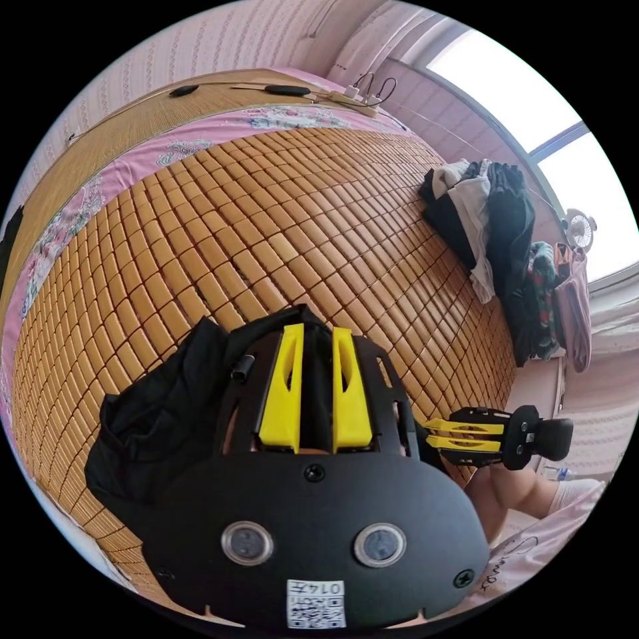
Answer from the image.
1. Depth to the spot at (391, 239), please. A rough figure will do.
Maybe 10 in.
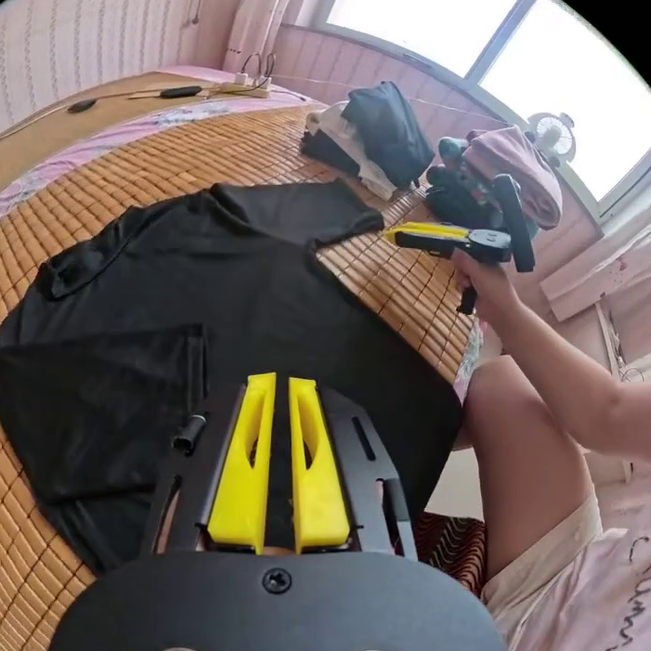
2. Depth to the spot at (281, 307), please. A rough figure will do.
Maybe 13 in.
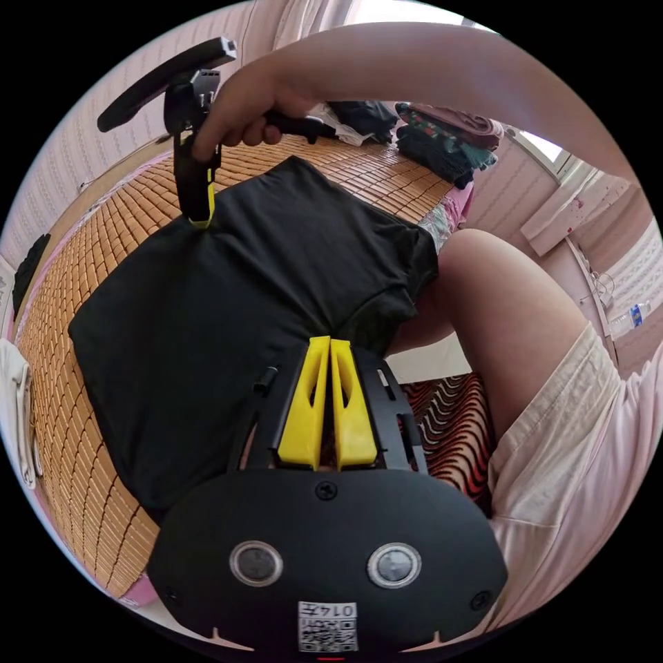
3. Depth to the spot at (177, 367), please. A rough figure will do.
Maybe 6 in.
